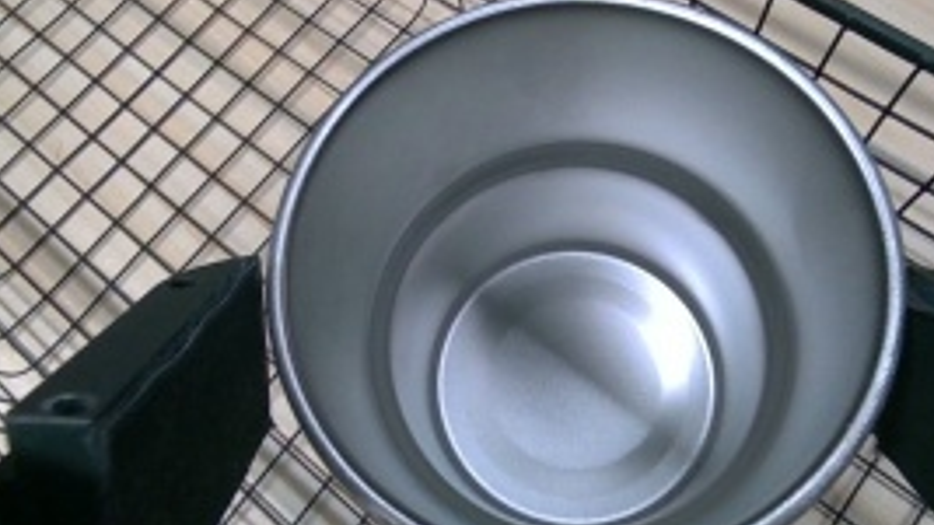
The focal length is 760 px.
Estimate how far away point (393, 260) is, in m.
0.107
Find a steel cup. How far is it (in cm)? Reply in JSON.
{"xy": [585, 285], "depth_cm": 12.3}
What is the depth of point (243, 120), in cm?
20.9
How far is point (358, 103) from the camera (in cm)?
9.2
